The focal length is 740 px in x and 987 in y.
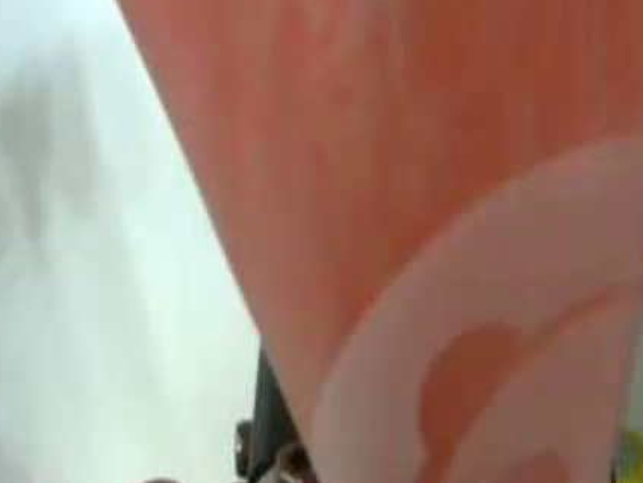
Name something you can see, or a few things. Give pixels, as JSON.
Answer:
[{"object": "cup", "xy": [436, 133]}]

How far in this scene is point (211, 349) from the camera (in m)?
0.697

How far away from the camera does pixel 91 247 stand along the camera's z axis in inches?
30.11

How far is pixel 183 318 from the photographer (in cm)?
71.0

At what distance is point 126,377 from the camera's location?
2.503ft

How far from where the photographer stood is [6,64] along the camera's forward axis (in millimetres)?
795

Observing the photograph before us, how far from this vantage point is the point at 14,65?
0.789 metres

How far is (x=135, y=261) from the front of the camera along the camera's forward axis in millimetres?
734
